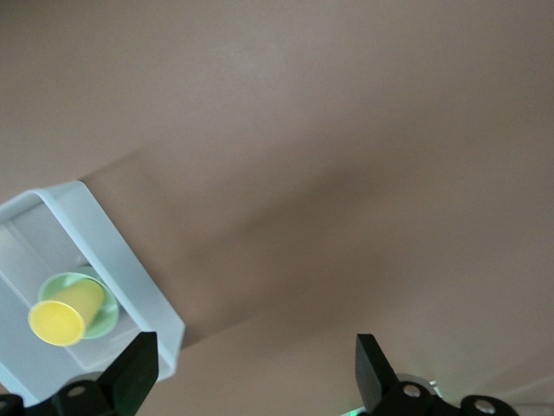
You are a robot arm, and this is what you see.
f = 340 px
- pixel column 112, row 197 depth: 51.6 cm.
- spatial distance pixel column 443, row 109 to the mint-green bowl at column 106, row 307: 60.7 cm.
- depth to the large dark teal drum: Large dark teal drum not found.
